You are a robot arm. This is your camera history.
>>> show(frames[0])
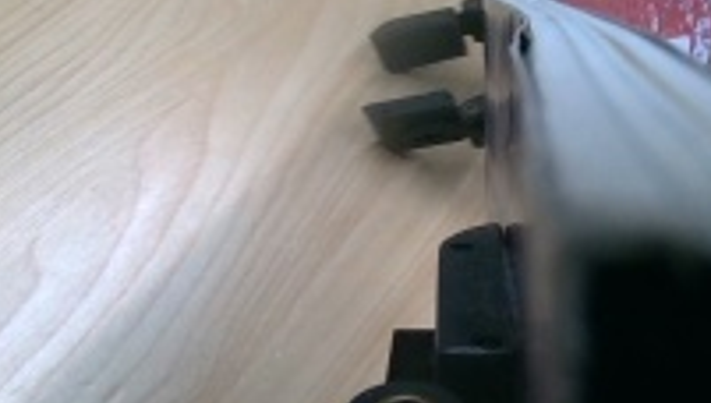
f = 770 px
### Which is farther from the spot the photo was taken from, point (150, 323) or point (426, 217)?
Point (426, 217)

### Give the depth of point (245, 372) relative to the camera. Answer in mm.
266 millimetres

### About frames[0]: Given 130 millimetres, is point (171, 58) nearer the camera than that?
No

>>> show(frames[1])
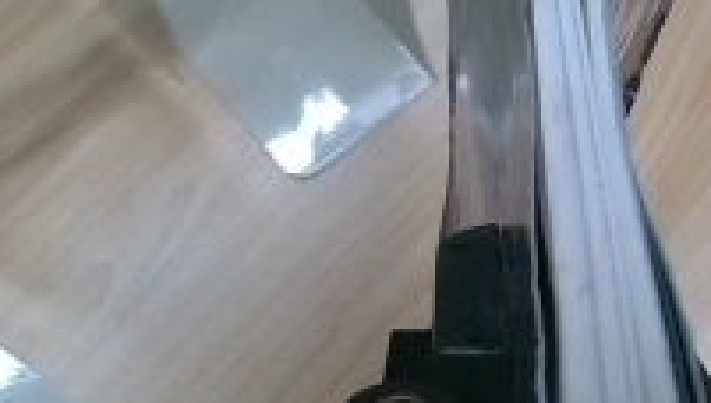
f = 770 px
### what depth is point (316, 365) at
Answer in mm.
333 millimetres

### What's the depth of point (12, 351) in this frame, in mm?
337 millimetres

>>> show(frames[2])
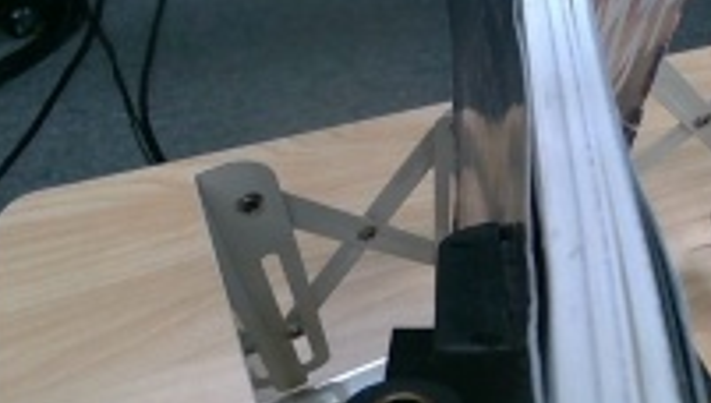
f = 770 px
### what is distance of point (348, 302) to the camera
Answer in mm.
399 millimetres

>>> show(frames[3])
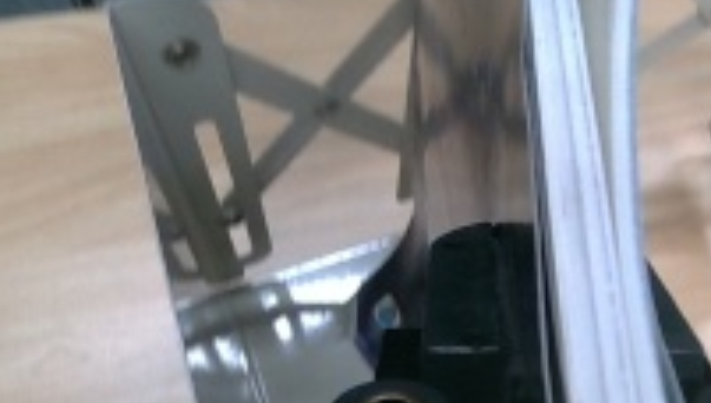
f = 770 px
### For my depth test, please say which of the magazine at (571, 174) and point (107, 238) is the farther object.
Point (107, 238)

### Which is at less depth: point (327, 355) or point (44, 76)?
Point (327, 355)

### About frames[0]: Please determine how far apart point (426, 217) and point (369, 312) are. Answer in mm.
53 millimetres

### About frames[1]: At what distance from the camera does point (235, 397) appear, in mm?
330 millimetres

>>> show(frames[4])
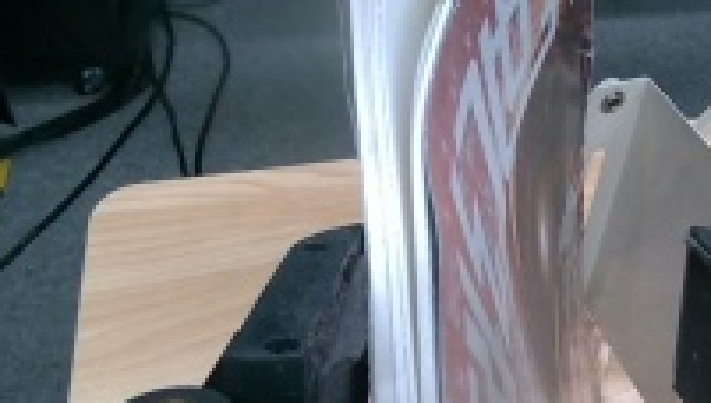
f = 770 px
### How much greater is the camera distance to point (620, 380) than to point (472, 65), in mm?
221 millimetres

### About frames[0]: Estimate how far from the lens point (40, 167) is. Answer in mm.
292 millimetres

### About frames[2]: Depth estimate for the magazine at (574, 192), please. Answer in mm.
76 millimetres

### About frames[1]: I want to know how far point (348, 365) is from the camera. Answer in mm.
333 millimetres

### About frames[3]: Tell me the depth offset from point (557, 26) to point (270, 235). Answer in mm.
260 millimetres

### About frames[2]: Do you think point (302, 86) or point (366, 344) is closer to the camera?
Point (366, 344)

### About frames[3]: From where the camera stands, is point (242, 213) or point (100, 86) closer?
Point (242, 213)

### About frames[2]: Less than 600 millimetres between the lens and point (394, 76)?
No

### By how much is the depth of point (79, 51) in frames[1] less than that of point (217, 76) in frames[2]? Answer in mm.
1012 millimetres

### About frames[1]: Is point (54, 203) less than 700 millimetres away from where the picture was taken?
Yes

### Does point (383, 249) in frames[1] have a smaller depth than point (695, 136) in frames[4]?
No

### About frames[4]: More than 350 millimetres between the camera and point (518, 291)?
No

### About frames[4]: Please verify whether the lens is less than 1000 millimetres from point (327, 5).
No

